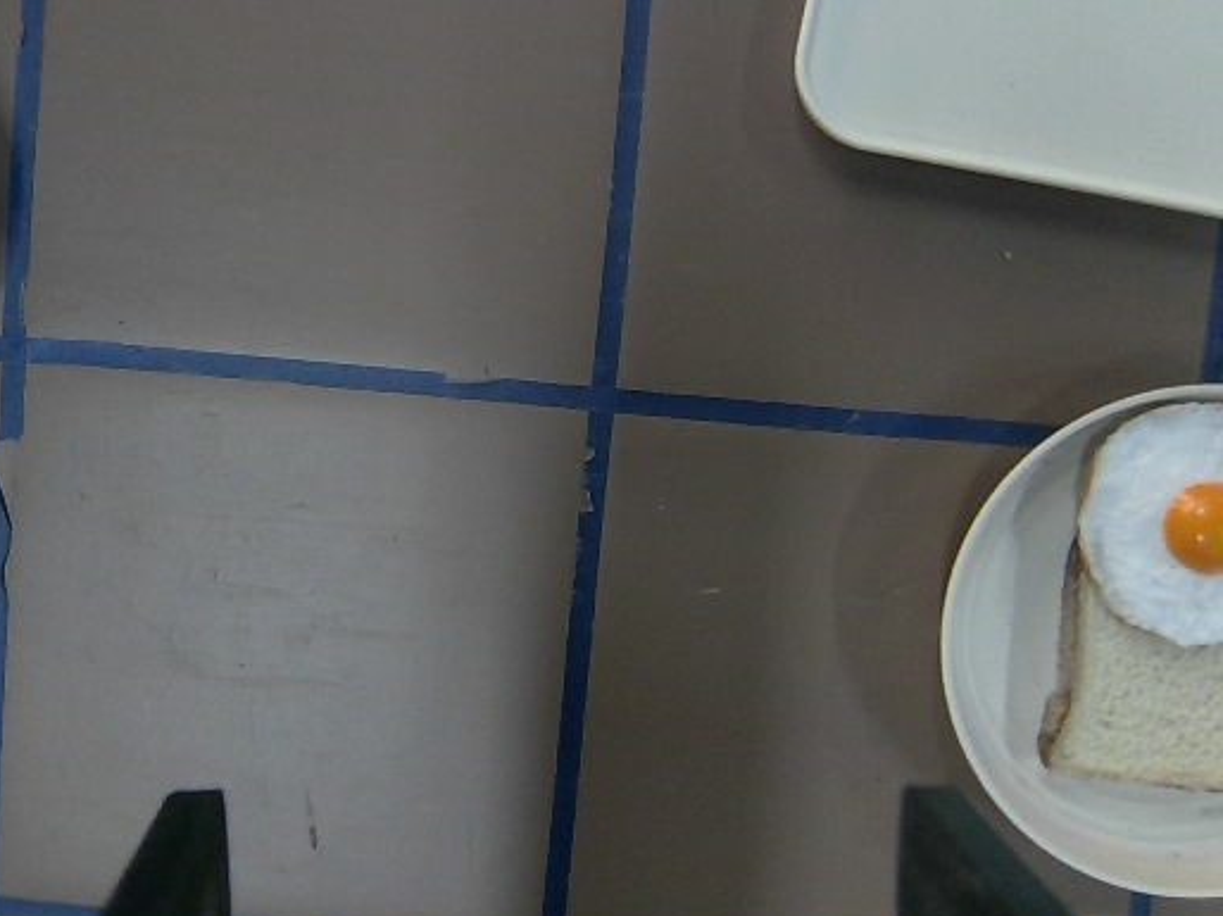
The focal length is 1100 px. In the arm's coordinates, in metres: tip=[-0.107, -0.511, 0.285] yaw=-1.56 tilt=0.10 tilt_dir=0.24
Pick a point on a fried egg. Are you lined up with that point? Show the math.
Fried egg: pixel (1152, 510)
Where the gripper would land: (520, 547)
Gap right in the picture ~ 0.237 m
Gap up in the picture ~ 0.014 m
Picture right, in the arm's axes = (cos(yaw), sin(yaw)) = (cos(-1.56), sin(-1.56)) = (0.011, -1.000)
Picture up, in the arm's axes = (-sin(yaw), cos(yaw)) = (1.000, 0.011)
Move = gap right * picture right + gap up * picture up = 0.237 * (0.011, -1.000) + 0.014 * (1.000, 0.011) = (0.017, -0.237) m
Target = tip + move = (-0.107, -0.511) + (0.017, -0.237) = (-0.090, -0.748) m
Distance to move = sqrt(0.017**2 + (-0.237)**2) = 0.238 m
Lined up (within 0.02 m)? 0.238 >= 0.02, so no
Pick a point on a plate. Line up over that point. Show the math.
Plate: pixel (1145, 838)
Where the gripper would land: (520, 547)
Gap right in the picture ~ 0.248 m
Gap up in the picture ~ -0.120 m
Picture right, in the arm's axes = (cos(yaw), sin(yaw)) = (cos(-1.56), sin(-1.56)) = (0.011, -1.000)
Picture up, in the arm's axes = (-sin(yaw), cos(yaw)) = (1.000, 0.011)
Move = gap right * picture right + gap up * picture up = 0.248 * (0.011, -1.000) + (-0.120) * (1.000, 0.011) = (-0.117, -0.249) m
Target = tip + move = (-0.107, -0.511) + (-0.117, -0.249) = (-0.224, -0.760) m
Distance to move = sqrt((-0.117)**2 + (-0.249)**2) = 0.275 m
Lined up before the move (within 0.02 m)? 0.275 >= 0.02, so no
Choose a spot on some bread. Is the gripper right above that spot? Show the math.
Bread: pixel (1136, 703)
Where the gripper would land: (520, 547)
Gap right in the picture ~ 0.237 m
Gap up in the picture ~ -0.062 m
Picture right, in the arm's axes = (cos(yaw), sin(yaw)) = (cos(-1.56), sin(-1.56)) = (0.011, -1.000)
Picture up, in the arm's axes = (-sin(yaw), cos(yaw)) = (1.000, 0.011)
Move = gap right * picture right + gap up * picture up = 0.237 * (0.011, -1.000) + (-0.062) * (1.000, 0.011) = (-0.059, -0.238) m
Target = tip + move = (-0.107, -0.511) + (-0.059, -0.238) = (-0.166, -0.749) m
Distance to move = sqrt((-0.059)**2 + (-0.238)**2) = 0.245 m
Lined up (within 0.02 m)? 0.245 >= 0.02, so no
